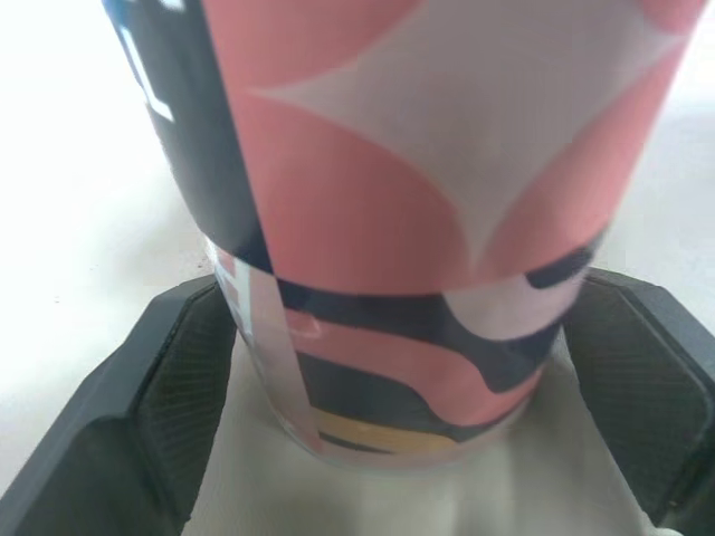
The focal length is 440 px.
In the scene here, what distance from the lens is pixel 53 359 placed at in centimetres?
10.0

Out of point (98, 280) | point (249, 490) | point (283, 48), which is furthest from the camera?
point (98, 280)

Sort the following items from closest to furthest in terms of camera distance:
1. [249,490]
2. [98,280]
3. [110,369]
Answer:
[110,369], [249,490], [98,280]

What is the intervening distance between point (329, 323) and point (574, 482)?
5.9cm

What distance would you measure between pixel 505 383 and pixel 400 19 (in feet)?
0.178

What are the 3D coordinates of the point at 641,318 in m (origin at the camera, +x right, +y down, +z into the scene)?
(0.042, 0.007, 0.064)

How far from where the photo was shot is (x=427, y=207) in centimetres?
4.4

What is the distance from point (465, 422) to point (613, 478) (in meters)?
0.033

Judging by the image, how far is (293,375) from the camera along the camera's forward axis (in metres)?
0.062

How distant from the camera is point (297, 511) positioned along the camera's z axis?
0.077 metres

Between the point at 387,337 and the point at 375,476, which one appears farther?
the point at 375,476

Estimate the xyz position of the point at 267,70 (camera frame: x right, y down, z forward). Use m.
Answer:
(-0.008, -0.017, 0.037)

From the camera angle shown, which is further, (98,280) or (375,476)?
(98,280)

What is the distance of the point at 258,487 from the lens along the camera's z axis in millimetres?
80

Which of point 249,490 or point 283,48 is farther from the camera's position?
point 249,490

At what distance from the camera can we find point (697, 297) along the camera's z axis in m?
0.100

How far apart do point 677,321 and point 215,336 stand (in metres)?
0.072

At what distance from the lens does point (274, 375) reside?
6.5 centimetres

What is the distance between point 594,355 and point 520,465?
0.081 ft

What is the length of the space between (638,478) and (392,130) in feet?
0.211

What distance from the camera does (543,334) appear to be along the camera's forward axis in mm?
65

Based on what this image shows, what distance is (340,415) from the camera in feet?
0.214

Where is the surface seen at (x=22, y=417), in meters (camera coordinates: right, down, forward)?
(-0.070, 0.031, 0.091)
